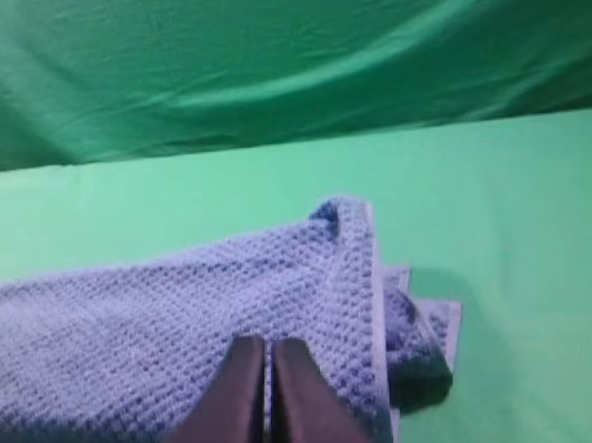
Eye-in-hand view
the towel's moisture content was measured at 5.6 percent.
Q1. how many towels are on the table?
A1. there is one towel.

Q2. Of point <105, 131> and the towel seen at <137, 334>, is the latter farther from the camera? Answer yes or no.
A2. No.

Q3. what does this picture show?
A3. a bluish-purple textured towel lies loosely folded on a light green surface, with a darker green cloth behind it and dark gripper fingers at the bottom edge.

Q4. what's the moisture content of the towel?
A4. the towel's moisture content is 5.6 percent.

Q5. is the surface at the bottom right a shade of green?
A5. yes, it's light green.

